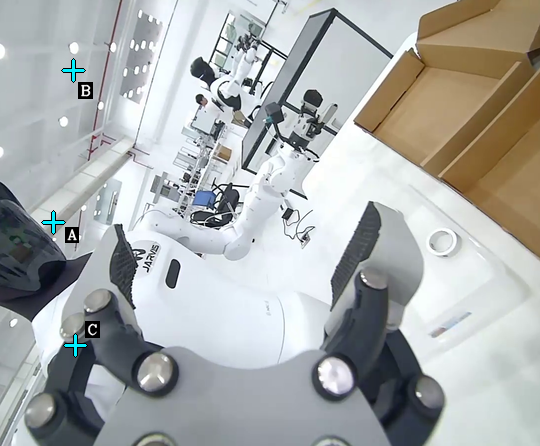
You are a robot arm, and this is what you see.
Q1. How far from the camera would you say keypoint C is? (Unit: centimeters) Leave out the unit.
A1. 7.2

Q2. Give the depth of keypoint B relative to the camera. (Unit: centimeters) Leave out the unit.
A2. 337.4

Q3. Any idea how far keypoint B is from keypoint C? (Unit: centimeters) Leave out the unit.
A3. 520.8

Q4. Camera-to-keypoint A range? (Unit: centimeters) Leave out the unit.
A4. 356.7

